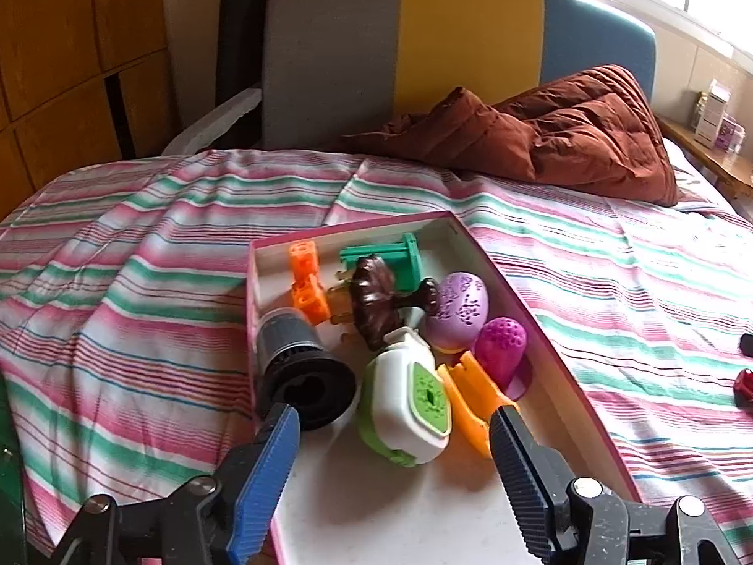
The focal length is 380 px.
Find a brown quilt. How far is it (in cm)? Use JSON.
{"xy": [569, 138], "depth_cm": 46.0}
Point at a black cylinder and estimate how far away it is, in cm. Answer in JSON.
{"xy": [303, 373], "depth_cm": 19.6}
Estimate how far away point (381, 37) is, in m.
0.790
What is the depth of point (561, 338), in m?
0.280
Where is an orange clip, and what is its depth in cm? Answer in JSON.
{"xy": [475, 404], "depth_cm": 21.9}
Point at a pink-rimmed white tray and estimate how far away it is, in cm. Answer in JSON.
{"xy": [395, 545], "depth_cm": 17.4}
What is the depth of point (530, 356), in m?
0.258
